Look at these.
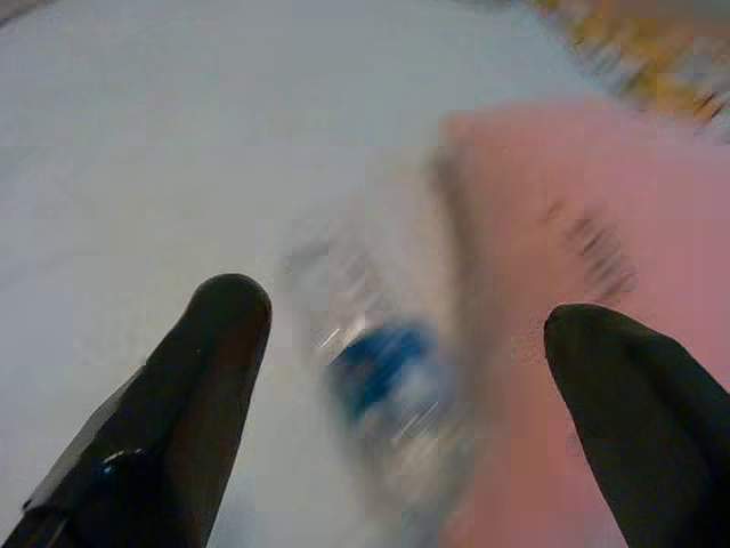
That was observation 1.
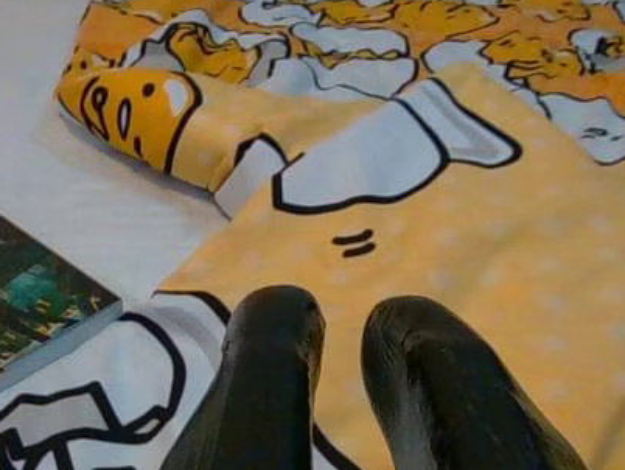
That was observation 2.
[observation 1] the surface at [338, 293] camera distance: 322 mm.
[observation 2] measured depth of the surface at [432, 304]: 97 mm.
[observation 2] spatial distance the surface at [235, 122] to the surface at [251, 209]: 90 mm.
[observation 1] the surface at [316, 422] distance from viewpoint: 250 mm.
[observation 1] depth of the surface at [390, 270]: 356 mm.
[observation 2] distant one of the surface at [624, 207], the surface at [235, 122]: The surface at [235, 122].
